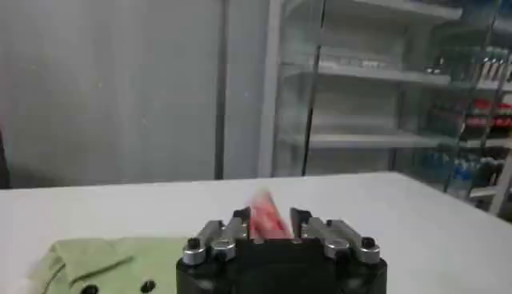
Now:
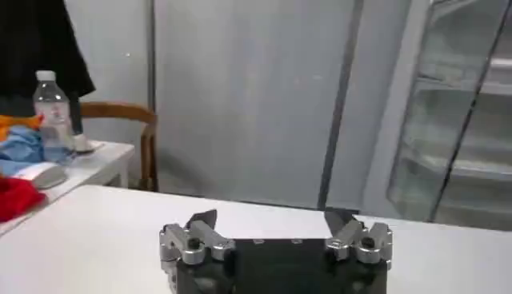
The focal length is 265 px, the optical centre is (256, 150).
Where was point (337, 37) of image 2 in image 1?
[208, 31]
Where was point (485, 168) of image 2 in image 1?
[339, 139]
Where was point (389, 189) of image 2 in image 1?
[273, 171]
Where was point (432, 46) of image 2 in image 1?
[287, 36]
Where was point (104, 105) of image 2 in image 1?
out of view
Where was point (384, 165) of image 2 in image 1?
[267, 150]
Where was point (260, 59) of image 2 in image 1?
[130, 54]
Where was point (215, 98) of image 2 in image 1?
[82, 99]
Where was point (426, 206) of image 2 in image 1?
hidden
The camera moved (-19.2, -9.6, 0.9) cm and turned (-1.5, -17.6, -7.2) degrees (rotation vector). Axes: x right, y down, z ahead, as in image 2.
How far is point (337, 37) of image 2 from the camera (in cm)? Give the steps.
Same point in image 1: (208, 31)
Lens distortion: small
Without the rotation = (208, 31) rotated by (1.5, 17.6, 7.2) degrees = (306, 22)
Disparity in x = 306 - 337 = -31 px
Pixels from centre = 306 - 256 = 50 px
Depth = (focal length * move right - pixels from centre * move ahead) / disparity = (265 * (-19.2) - 50 * 0.9) / (-31) = (-5088 - 45) / (-31) = -5133 / (-31) = 165.6 cm
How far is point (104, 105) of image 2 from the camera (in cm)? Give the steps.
Same point in image 1: out of view, so can't triangulate
Depth by eye ~ 152.4 cm
